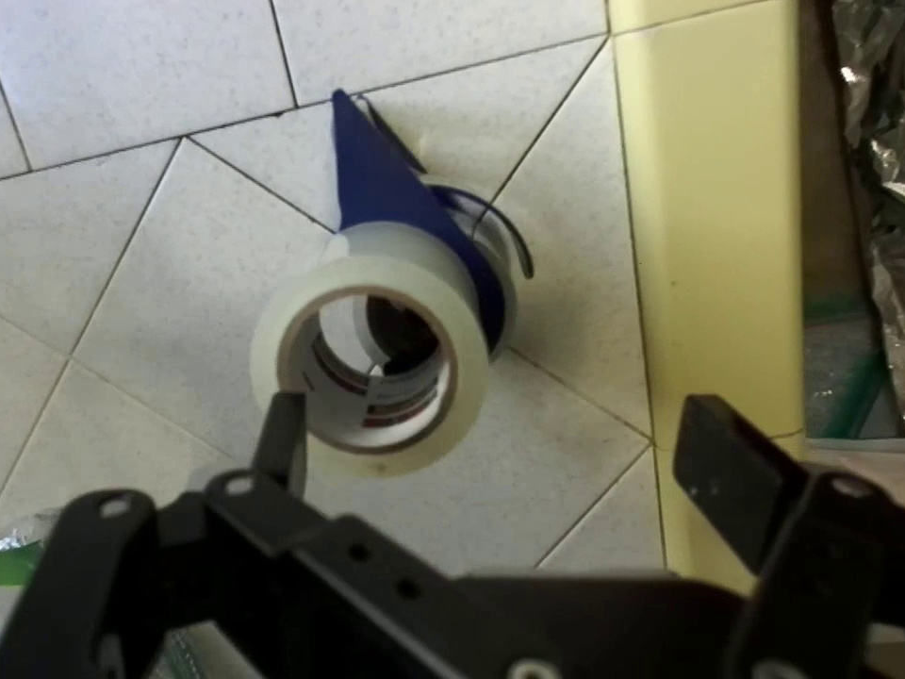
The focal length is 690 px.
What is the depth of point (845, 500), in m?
0.11
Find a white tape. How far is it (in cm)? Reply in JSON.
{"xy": [392, 411], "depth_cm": 18.7}
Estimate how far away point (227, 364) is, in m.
0.28
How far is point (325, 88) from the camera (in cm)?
24.3
